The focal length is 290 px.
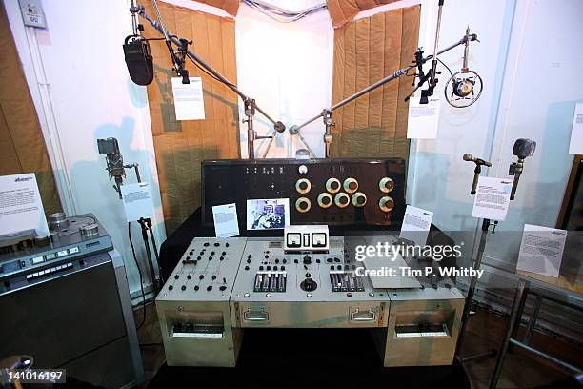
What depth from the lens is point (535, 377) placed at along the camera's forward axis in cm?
139

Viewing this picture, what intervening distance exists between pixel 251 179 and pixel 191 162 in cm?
59

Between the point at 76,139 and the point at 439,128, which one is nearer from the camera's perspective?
the point at 76,139

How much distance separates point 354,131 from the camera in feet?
6.84

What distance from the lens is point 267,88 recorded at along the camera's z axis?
7.47 ft

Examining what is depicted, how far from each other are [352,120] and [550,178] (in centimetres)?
118

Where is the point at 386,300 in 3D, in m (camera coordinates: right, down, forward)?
(0.32, 0.36, 0.97)

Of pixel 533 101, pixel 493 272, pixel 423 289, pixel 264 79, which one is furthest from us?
pixel 264 79

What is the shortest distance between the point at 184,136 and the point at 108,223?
2.25 ft

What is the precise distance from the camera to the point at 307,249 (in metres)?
1.26

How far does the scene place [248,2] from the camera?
6.73 feet

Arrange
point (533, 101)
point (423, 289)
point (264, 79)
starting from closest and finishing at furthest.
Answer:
point (423, 289) → point (533, 101) → point (264, 79)

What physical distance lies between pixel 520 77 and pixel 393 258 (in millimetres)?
1238

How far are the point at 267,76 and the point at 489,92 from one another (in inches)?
59.1

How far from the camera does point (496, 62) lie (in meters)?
1.59

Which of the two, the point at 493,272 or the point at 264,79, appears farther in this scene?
the point at 264,79

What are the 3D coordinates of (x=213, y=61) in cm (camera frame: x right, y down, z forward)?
(-51, -87, 188)

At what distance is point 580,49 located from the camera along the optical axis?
137cm

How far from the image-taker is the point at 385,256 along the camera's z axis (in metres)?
1.19

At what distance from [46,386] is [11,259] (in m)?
0.49

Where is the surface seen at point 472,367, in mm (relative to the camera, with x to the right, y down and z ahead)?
(910, 867, 1435)

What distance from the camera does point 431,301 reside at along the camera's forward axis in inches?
38.4

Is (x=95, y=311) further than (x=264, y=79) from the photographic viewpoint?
No
